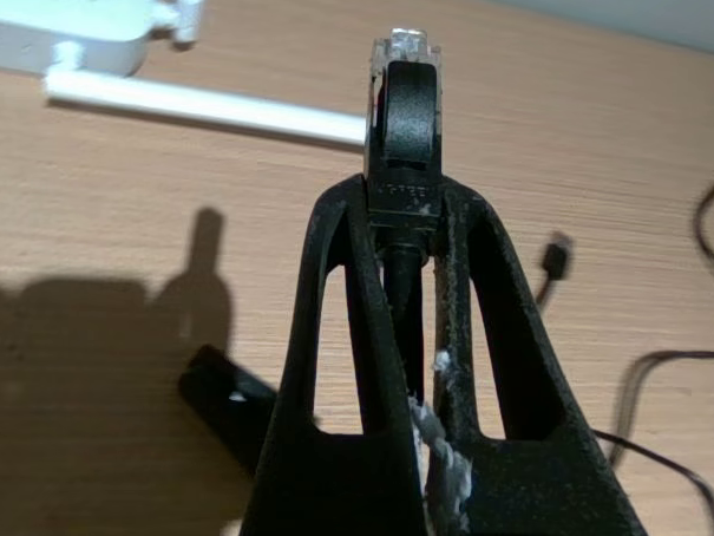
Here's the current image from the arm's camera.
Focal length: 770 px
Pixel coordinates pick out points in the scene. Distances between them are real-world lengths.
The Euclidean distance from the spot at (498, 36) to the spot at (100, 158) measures 11 inches.
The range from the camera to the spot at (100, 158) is 15 inches.
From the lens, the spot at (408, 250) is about 4 inches away.
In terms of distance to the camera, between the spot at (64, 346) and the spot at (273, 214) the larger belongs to the spot at (273, 214).
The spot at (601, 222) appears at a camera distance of 19 inches.
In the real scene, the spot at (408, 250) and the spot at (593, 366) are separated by 13 inches, point to point.
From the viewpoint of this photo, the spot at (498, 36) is 21 inches away.
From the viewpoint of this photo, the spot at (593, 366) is 17 inches away.
